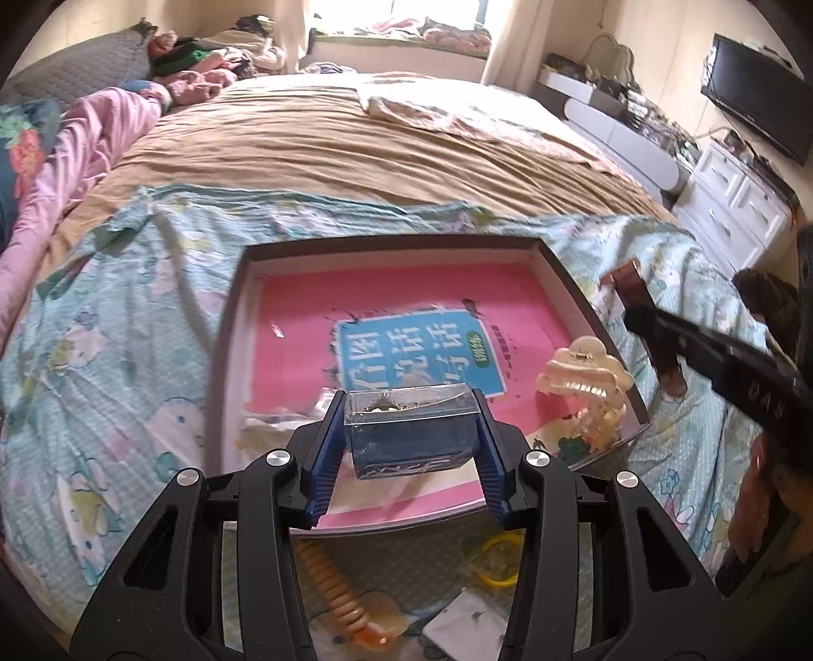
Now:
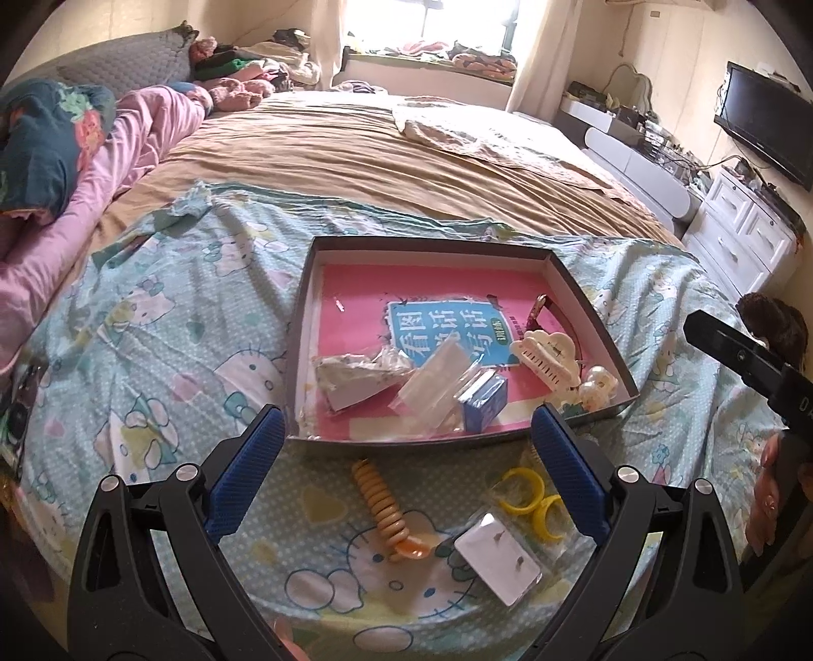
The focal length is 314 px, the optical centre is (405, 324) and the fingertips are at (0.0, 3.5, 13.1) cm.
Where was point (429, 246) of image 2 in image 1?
[390, 244]
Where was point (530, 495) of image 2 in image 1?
[515, 561]
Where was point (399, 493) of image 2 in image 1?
[355, 571]
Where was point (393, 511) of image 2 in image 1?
[349, 599]
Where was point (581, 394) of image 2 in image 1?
[581, 424]
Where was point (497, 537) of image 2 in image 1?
[475, 616]
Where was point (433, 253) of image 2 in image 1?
[395, 252]
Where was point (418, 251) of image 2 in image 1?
[377, 251]
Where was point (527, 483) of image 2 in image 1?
[512, 548]
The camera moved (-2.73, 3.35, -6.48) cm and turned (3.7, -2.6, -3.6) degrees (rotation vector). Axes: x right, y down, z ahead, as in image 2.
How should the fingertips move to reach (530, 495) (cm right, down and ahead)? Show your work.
Same point in image 1: (515, 561)
Lens distortion: too large to triangulate
Depth: about 19.5 cm
Right of the camera: about 9.3 cm
Down from the camera: about 12.7 cm
From the fingertips = (right, down, depth) - fingertips = (9.3, 12.7, 19.5) - (0.0, 3.5, 13.1) = (9.3, 9.2, 6.4) cm
Between the fingers? no
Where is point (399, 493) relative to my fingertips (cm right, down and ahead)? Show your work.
Same point in image 1: (355, 571)
Lens distortion: too large to triangulate
Depth: about 19.5 cm
Right of the camera: about -0.5 cm
Down from the camera: about 11.7 cm
From the fingertips = (right, down, depth) - fingertips = (-0.5, 11.7, 19.5) - (0.0, 3.5, 13.1) = (-0.5, 8.2, 6.4) cm
Between the fingers? no
